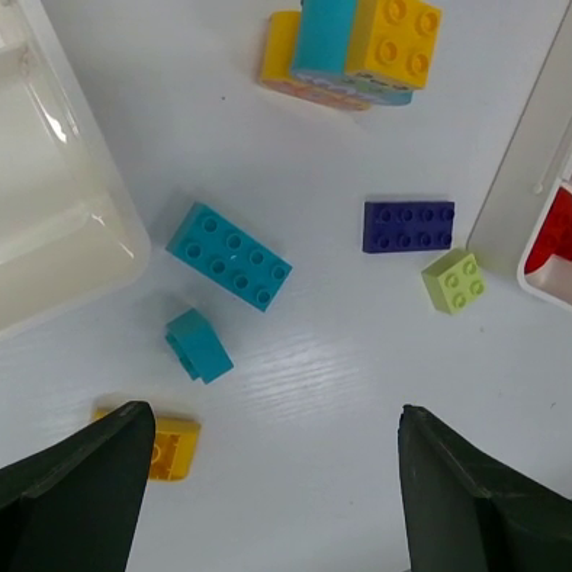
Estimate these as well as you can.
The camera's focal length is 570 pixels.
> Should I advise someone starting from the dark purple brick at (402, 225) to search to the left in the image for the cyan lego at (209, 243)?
yes
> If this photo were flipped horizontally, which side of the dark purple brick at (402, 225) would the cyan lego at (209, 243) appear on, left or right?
right
